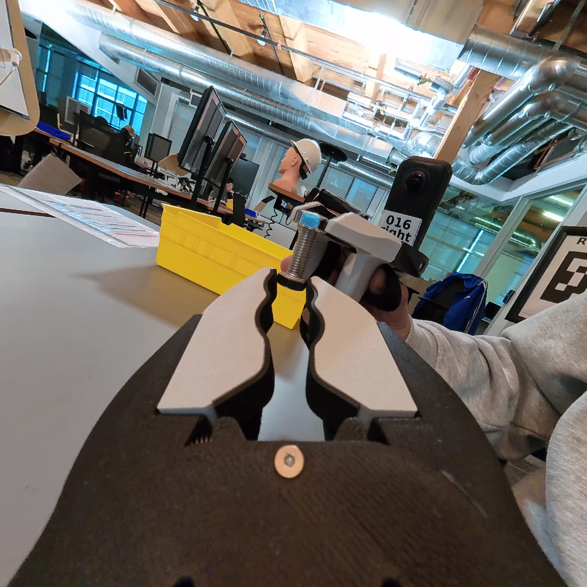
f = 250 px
Q1. By what amount is point (x=361, y=278) deeper than the steel bolt at (x=301, y=251)?
A1. Approximately 2.9cm.

Q2. Estimate depth: point (x=25, y=541).
A2. Looks like 10.1cm.

Q3. Looking at this photo, what's the depth of the nut at (x=290, y=282)?
A3. Somewhere near 12.6cm.

Q4. Which is farther out, point (x=265, y=104) or point (x=337, y=103)?
A4. The more distant is point (x=265, y=104).

Q5. Need depth of point (x=146, y=400) from the camera.
A5. The depth is 6.6cm.

Q6. please estimate depth for point (x=65, y=327)
A6. Close to 21.5cm.

